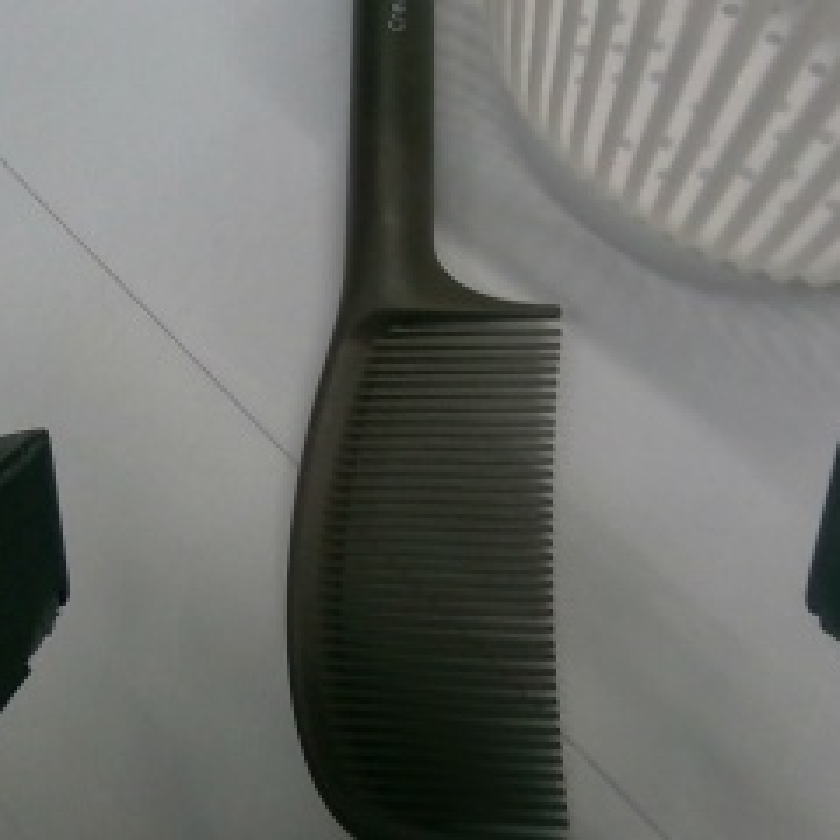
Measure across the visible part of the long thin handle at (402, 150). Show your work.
True span ~ 1.8 cm
Endpoints: (351, 150), (432, 150)
Span in the image = 432 - 351 = 81 px
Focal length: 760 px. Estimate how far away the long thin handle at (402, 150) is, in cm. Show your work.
Depth = focal length * true span / span in the image = 760 * 1.8 / 81 = 16.9 cm
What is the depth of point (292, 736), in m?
0.150
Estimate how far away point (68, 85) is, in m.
0.195
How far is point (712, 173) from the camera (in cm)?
12.8
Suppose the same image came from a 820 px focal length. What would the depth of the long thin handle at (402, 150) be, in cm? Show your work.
Depth = focal length * true span / span in the image = 820 * 1.8 / 81 = 18.2 cm
